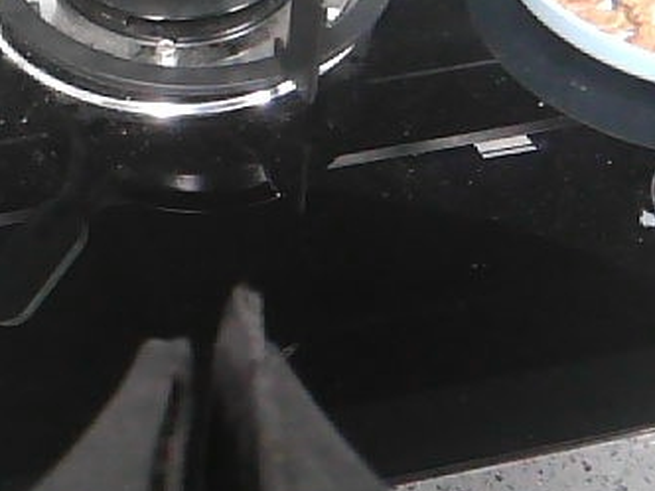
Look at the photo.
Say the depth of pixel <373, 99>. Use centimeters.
38.4 centimeters from the camera.
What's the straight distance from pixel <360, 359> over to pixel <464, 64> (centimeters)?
Around 14.5 centimeters.
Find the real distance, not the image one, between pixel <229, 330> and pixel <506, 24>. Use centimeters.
Best guess: 32.9 centimeters.
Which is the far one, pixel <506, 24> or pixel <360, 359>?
The farther one is pixel <506, 24>.
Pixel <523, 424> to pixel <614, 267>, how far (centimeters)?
7.1 centimeters
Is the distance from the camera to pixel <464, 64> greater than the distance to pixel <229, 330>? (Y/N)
Y
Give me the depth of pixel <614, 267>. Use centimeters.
It's 34.7 centimeters away.
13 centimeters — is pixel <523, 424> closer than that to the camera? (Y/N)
N
